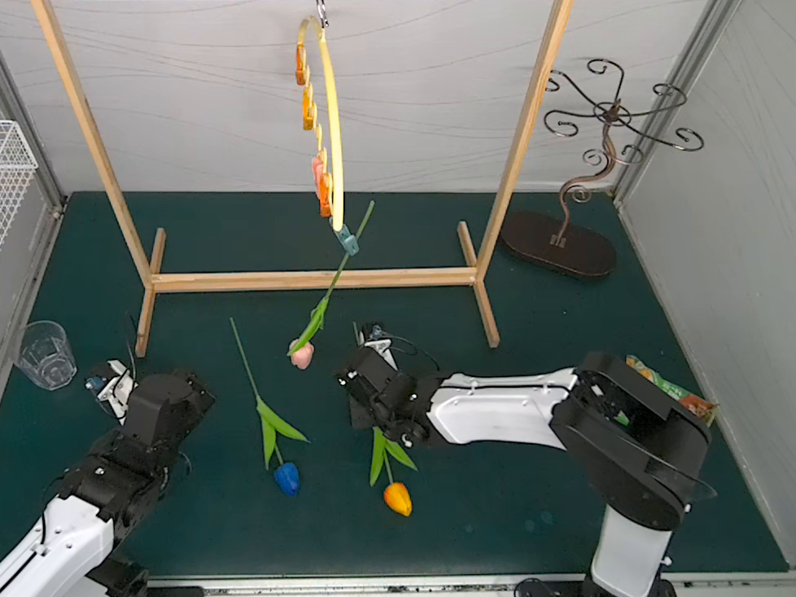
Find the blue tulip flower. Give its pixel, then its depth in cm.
(289, 477), 83.9 cm
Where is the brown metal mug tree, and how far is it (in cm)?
(531, 237), 114.5 cm
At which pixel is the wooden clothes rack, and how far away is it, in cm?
(473, 278), 108.1 cm
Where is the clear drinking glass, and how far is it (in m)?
(46, 357), 0.988 m
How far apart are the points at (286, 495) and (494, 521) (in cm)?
29.2
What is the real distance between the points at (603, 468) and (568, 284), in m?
0.673
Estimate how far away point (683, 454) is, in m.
0.498
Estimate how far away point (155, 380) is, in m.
0.675
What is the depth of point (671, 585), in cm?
77.5
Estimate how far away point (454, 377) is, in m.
0.680
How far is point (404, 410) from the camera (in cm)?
68.9
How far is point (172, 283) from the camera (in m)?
1.066
